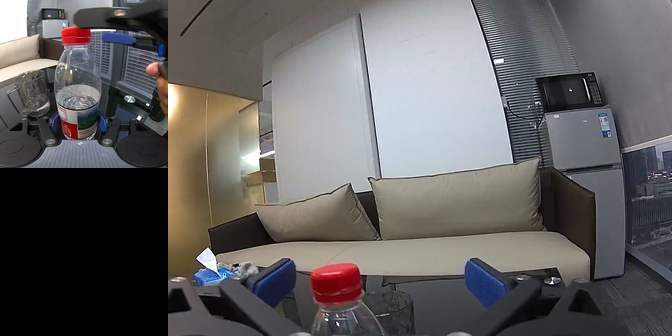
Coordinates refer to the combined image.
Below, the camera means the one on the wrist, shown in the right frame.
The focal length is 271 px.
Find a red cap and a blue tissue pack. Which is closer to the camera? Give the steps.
Red cap: at (337, 282), depth ≈ 12.7 cm
Blue tissue pack: at (210, 273), depth ≈ 57.9 cm
Compare the depths: 12.7 < 57.9
Answer: red cap
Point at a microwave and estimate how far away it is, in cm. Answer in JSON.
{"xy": [567, 92], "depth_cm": 135.8}
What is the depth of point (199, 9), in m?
2.203
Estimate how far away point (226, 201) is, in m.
3.139
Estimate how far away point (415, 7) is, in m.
1.760
